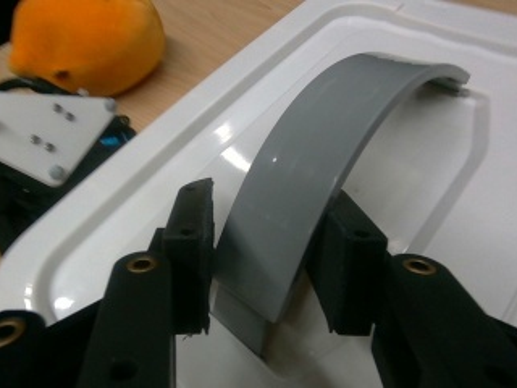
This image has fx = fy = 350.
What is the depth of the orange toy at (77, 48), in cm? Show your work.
True size ≈ 14.1 cm
Edges: (12, 48), (163, 48)
Size in the image = 163 − 12 = 151 px
Depth = focal length × true size / size in the image = 350 × 14.1 / 151 = 32.7 cm
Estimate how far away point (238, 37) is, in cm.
40.5
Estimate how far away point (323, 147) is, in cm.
8.5
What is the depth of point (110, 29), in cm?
31.2
